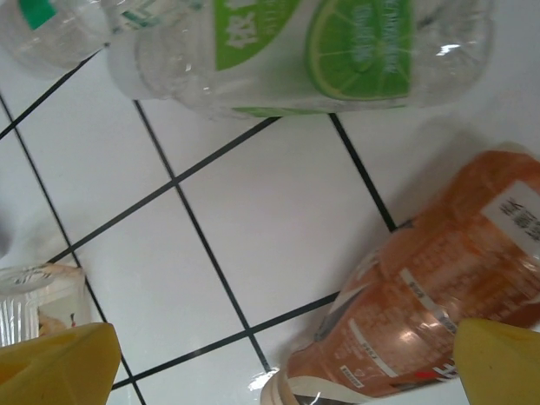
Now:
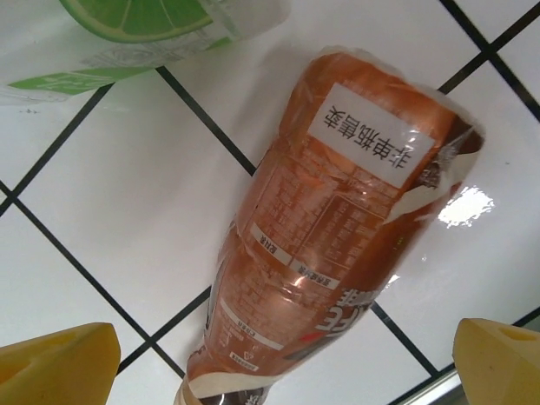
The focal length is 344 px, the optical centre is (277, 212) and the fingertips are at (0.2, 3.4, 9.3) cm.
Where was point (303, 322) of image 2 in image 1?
[425, 361]
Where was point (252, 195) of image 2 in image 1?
[404, 243]
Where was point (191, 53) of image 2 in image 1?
[369, 109]
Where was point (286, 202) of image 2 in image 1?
[444, 260]
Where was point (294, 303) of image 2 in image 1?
[425, 343]
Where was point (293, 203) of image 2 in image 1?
[451, 264]
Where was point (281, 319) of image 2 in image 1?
[407, 353]
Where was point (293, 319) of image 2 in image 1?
[418, 356]
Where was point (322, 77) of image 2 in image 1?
[504, 171]
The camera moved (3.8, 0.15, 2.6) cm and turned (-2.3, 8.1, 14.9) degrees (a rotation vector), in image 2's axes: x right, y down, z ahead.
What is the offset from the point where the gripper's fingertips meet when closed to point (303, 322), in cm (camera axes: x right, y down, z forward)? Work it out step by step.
Match in image 1: (425, 361)
Lens distortion: small
With the camera's turn undone = (425, 361) rotated by (2.3, -8.1, -14.9) degrees = (398, 304)
Shift in x = 398 - 303 = 95 px
Pixels from centre = 398 - 277 = 121 px
Depth = (focal length × move right - pixels from centre × move ahead) / shift = (344 × 3.8 - 121 × 2.6) / 95 = (1307.2 - 314.6) / 95 = 992.6 / 95 = 10.4 cm
Right of the camera = (x - centre x) × depth / focal length = (303 - 277) × 10.4 / 344 = 0.8 cm
Down from the camera = (y - centre y) × depth / focal length = (322 - 212) × 10.4 / 344 = 3.3 cm
From the fingertips = (right, down, depth) - fingertips = (0.8, 3.3, 10.4) - (0.2, 3.4, 9.3) = (0.6, -0.1, 1.1) cm
If I closed now, would that point be between the fingertips? maybe
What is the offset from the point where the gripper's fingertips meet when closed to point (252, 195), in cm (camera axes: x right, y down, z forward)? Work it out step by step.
Match in image 1: (404, 243)
Lens distortion: small
With the camera's turn undone = (404, 243) rotated by (2.3, -8.1, -14.9) degrees = (353, 202)
Shift in x = 353 - 252 = 101 px
Pixels from centre = 353 - 277 = 76 px
Depth = (focal length × move right - pixels from centre × move ahead) / shift = (344 × 3.8 - 76 × 2.6) / 101 = (1307.2 - 197.6) / 101 = 1109.6 / 101 = 11.0 cm
Right of the camera = (x - centre x) × depth / focal length = (252 - 277) × 11.0 / 344 = -0.8 cm
Down from the camera = (y - centre y) × depth / focal length = (195 - 212) × 11.0 / 344 = -0.5 cm
From the fingertips = (right, down, depth) - fingertips = (-0.8, -0.5, 11.0) - (0.2, 3.4, 9.3) = (-1.0, -3.9, 1.7) cm
If I closed now, would that point be between the fingertips? no
